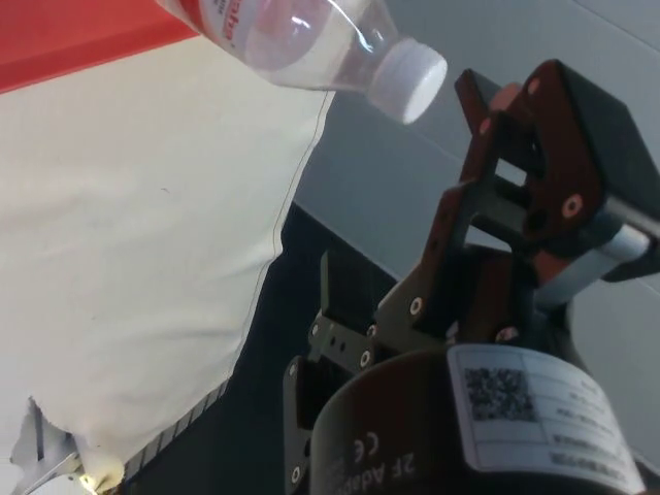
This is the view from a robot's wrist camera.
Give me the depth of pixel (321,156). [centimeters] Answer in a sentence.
From where the picture was taken, pixel (321,156) is about 147.1 centimeters away.
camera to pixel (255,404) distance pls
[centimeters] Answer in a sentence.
Pixel (255,404) sits 128.6 centimeters from the camera.
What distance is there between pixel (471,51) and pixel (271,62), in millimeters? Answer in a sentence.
Measured in 3D, the distance from pixel (471,51) to pixel (271,62) is 960 millimeters.
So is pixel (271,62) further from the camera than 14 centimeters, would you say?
yep
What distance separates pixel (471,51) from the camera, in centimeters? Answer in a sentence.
Pixel (471,51) appears at a camera distance of 114.1 centimeters.
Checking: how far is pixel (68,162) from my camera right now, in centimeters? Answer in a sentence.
In this image, the depth of pixel (68,162) is roughly 47.0 centimeters.
